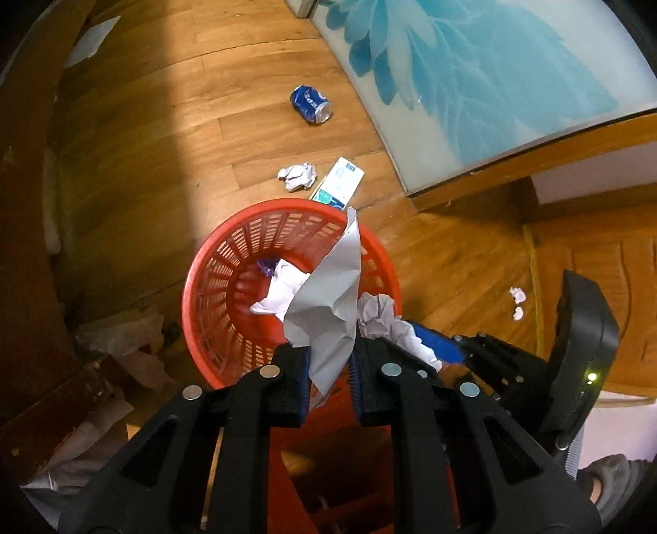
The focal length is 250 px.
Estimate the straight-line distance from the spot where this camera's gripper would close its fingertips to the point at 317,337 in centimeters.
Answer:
3.5

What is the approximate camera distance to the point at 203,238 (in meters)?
0.474

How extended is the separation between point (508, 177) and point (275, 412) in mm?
506

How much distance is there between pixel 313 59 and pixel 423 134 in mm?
413

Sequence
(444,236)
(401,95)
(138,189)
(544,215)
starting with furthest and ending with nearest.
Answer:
(544,215)
(444,236)
(401,95)
(138,189)

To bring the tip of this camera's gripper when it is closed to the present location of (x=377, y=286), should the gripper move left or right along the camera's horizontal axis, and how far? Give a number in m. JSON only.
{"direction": "right", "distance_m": 0.069}

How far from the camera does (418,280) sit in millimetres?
651

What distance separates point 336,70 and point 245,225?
0.631 m

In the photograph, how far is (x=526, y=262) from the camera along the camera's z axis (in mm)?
879

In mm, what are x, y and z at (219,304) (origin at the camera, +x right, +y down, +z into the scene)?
(-185, 69, 397)

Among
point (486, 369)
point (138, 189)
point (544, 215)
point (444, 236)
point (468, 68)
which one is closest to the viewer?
point (486, 369)

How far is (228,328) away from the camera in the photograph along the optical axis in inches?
16.40

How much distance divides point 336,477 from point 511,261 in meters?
0.993

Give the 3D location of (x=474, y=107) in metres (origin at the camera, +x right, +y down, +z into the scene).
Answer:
(0.273, -0.295, 0.351)

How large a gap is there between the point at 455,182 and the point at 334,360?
1.740ft

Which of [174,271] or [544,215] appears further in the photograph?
[544,215]

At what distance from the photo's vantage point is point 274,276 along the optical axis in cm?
48.2

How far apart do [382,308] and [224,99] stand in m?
0.605

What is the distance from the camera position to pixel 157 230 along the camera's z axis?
1.436ft

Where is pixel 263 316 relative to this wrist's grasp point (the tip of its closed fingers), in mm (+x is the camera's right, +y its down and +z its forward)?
(-132, 70, 367)

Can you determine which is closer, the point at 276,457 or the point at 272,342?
the point at 276,457

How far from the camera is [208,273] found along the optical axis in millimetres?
289

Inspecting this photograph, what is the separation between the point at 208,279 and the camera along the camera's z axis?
299 millimetres

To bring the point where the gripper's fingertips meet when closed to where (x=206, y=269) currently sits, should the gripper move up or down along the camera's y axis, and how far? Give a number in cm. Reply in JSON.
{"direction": "up", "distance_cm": 2.9}

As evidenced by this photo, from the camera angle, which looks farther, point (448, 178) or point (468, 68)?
point (448, 178)

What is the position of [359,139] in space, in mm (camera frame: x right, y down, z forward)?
(79, -327, 606)

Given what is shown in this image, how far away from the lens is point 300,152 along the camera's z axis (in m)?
0.551
